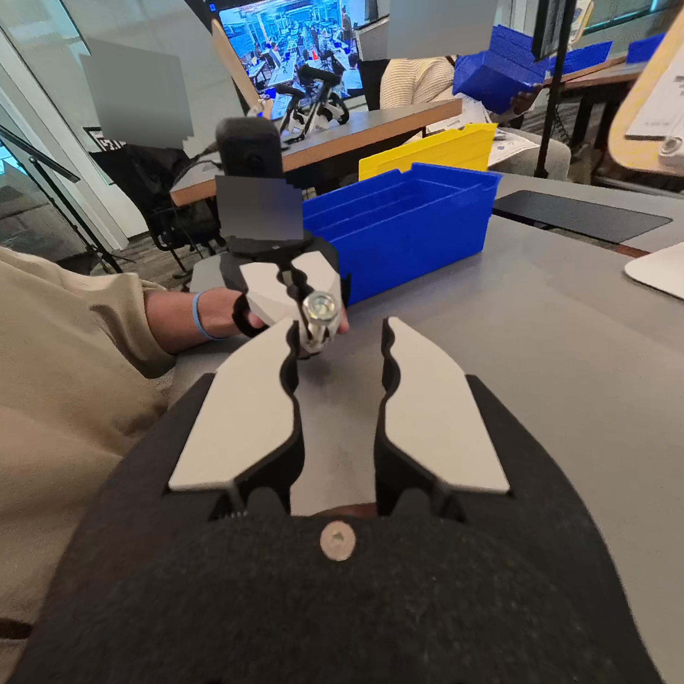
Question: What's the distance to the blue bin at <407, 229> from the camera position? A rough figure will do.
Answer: about 0.4 m

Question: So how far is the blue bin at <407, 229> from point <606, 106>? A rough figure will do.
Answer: about 2.9 m

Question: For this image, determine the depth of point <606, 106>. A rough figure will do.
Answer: about 2.0 m

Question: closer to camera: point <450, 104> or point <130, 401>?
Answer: point <130, 401>

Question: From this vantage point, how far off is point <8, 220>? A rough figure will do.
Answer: about 3.2 m

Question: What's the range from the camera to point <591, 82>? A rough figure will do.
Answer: about 1.8 m

